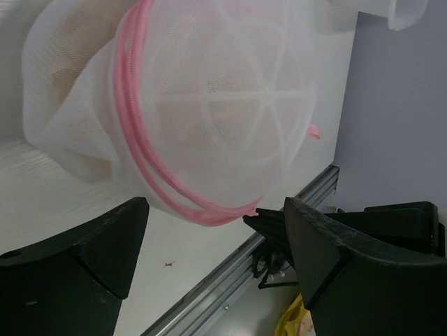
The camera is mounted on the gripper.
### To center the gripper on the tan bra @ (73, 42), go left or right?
Left.

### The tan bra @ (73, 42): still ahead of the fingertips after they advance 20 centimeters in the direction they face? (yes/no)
No.

